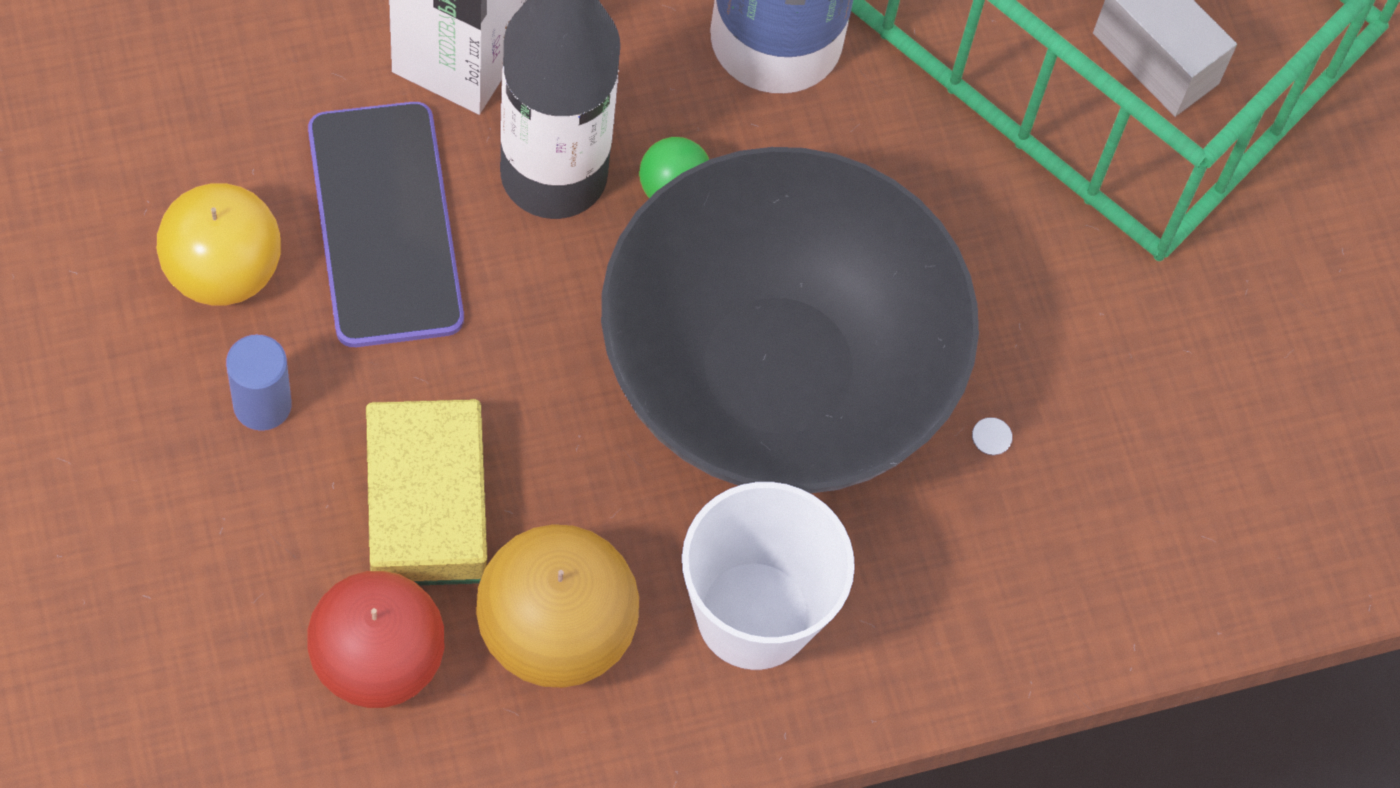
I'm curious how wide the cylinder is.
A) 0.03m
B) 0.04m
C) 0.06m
A
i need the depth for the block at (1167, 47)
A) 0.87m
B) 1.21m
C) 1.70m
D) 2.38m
C
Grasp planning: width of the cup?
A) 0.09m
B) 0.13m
A
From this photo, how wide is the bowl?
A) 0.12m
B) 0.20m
B
